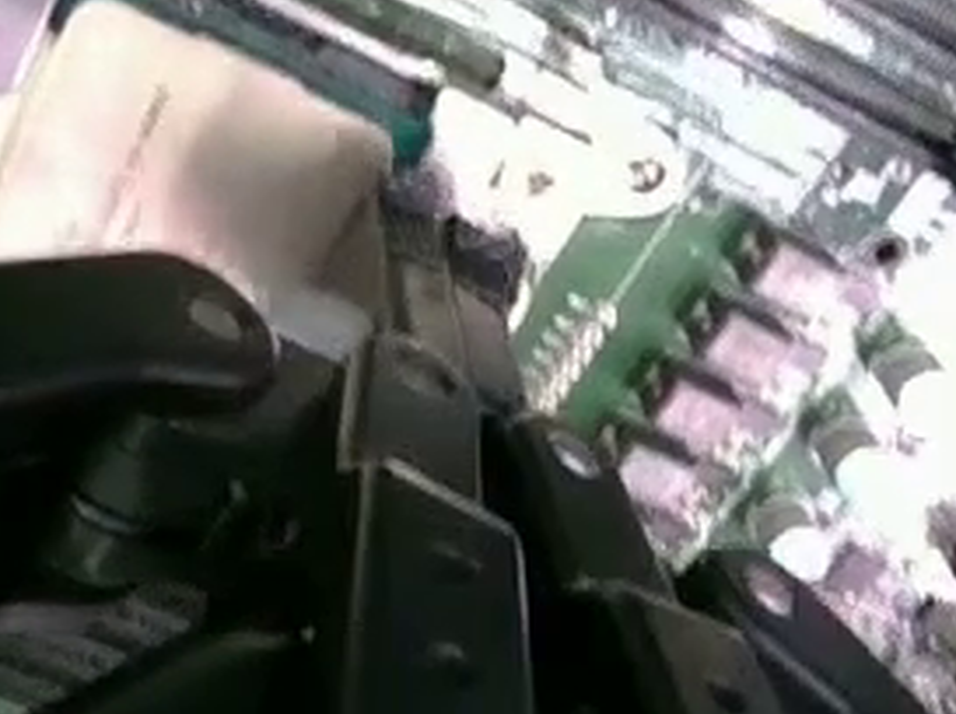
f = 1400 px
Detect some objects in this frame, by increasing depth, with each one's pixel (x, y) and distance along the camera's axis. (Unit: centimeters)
1. cylindrical capacitor: [922, 397]; 16.7 cm
2. cylindrical capacitor: [849, 453]; 17.3 cm
3. cylindrical capacitor: [782, 526]; 17.9 cm

